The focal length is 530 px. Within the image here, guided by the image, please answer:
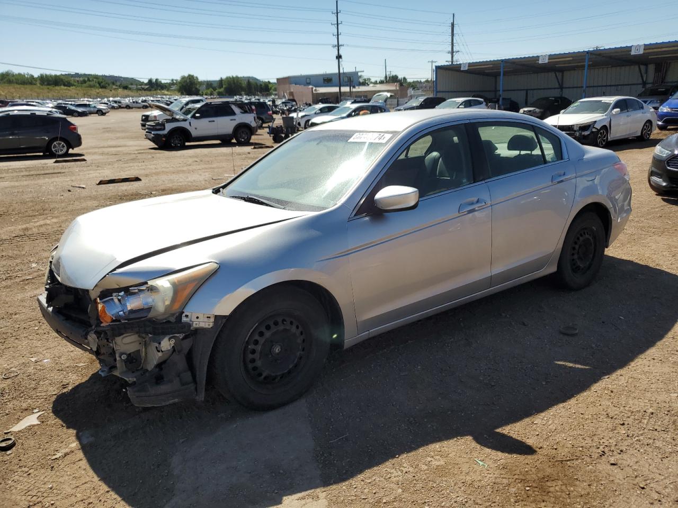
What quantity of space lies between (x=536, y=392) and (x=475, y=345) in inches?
28.8

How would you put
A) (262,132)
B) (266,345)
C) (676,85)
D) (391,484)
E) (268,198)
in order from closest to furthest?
(391,484)
(266,345)
(268,198)
(676,85)
(262,132)

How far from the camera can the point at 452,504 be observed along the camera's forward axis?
8.36 feet

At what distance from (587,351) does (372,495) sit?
7.39ft

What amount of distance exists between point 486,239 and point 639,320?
1593 millimetres

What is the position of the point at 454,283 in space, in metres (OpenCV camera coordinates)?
(0.87, 0.22, 4.02)

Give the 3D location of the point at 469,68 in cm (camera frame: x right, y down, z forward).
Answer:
(889, -1269, 3641)

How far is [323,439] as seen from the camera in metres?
3.07

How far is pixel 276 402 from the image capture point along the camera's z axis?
3330 mm

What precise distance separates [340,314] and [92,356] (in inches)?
83.2

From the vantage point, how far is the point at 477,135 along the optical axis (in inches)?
168

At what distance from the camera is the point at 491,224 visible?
162 inches

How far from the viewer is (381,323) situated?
370 centimetres

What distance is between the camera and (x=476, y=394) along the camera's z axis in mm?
3482

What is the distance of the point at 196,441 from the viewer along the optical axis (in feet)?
10.2

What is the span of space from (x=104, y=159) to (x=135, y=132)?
16561mm

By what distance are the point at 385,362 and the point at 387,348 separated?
0.23 meters

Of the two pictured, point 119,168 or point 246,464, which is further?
point 119,168

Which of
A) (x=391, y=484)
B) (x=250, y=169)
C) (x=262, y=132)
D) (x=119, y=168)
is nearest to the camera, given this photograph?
(x=391, y=484)

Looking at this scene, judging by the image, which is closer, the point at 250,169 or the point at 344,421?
the point at 344,421

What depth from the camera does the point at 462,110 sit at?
14.7ft

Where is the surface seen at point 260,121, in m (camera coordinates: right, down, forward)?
(-4.53, -7.60, 30.64)

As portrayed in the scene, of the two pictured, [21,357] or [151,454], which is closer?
[151,454]
